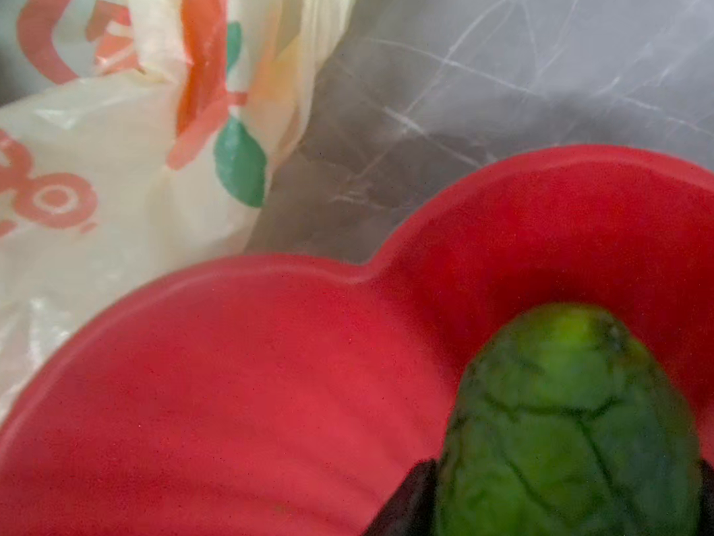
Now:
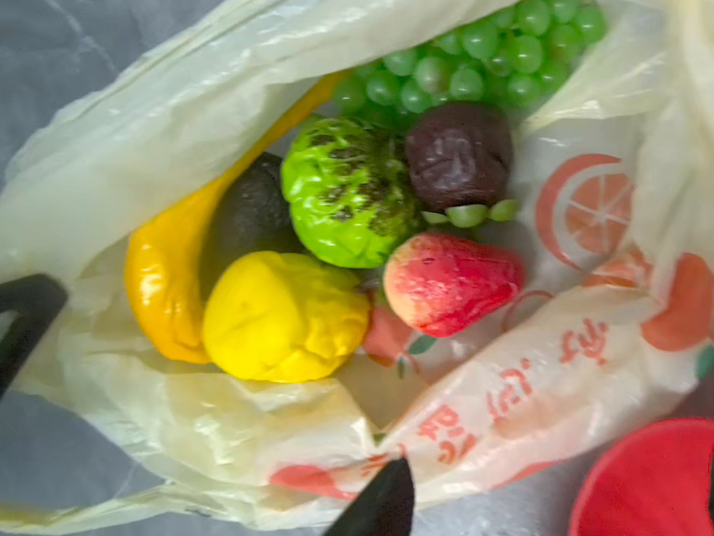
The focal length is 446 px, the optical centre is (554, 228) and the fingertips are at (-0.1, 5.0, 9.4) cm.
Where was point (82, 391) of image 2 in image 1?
out of view
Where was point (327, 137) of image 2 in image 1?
out of view
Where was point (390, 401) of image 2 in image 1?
out of view
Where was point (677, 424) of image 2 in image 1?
[184, 284]
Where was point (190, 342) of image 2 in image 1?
out of view
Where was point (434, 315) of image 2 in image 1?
out of view
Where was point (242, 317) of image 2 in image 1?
out of view
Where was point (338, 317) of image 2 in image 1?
out of view
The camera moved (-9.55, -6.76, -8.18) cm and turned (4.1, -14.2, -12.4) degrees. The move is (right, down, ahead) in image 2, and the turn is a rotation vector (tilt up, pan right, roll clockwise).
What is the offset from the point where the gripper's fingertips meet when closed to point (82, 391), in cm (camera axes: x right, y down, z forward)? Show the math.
Match in image 1: out of view, so can't triangulate
Depth: about 21.3 cm
Right of the camera: about -22.7 cm
Down from the camera: about 7.3 cm
Offset = (right, down, depth) - fingertips = (-22.7, 7.3, 21.3) - (-0.1, 5.0, 9.4) = (-22.6, 2.3, 11.9) cm
Between the fingers? no
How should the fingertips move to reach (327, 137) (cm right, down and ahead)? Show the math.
Match in image 1: out of view, so can't triangulate
Depth: about 21.5 cm
Right of the camera: about -11.0 cm
Down from the camera: about -4.1 cm
Offset = (right, down, depth) - fingertips = (-11.0, -4.1, 21.5) - (-0.1, 5.0, 9.4) = (-10.9, -9.1, 12.1) cm
Between the fingers? no
